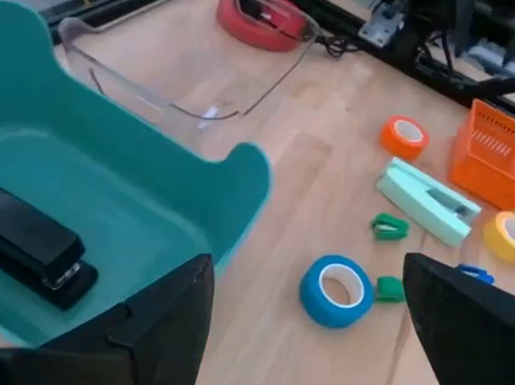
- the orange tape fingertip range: 17.4 in.
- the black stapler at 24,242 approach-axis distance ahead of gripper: 4.9 in.
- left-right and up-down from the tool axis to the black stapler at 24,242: Left 6.7 in / down 2.1 in.
